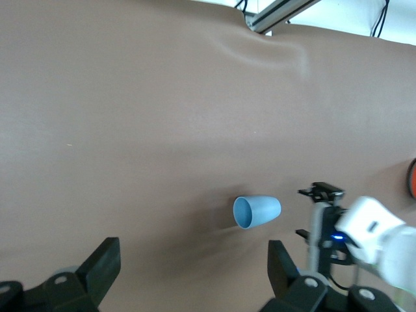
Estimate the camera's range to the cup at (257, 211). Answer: 57.4 cm.
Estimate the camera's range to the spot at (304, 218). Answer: 74.9 cm.
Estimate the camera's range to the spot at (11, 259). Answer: 45.5 cm.
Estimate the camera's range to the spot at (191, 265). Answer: 60.3 cm.
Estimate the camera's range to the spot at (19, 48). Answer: 44.5 cm.
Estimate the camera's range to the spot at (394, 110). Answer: 91.1 cm.
